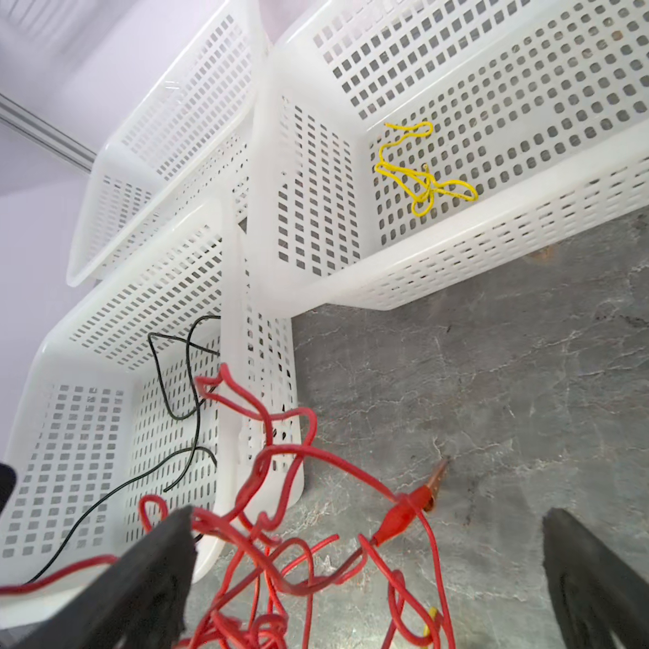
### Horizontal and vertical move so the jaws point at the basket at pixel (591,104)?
Adjust 15.5 cm to the right and 9.6 cm up.

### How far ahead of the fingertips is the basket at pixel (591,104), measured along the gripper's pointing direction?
The basket at pixel (591,104): 22.3 cm.

